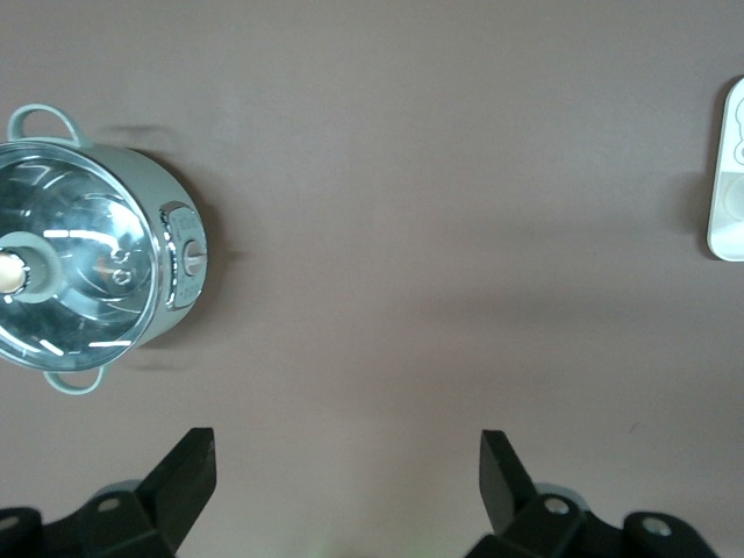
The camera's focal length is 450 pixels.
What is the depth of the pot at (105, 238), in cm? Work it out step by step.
True size ≈ 25.7 cm
Edge pixels: (103, 145), (103, 378)
Size in the image = 378 - 145 = 233 px
Distance from the camera = focal length * true size / size in the image = 450 * 25.7 / 233 = 49.6 cm
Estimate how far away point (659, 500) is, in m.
0.640
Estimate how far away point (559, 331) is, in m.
0.595
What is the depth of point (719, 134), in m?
0.538
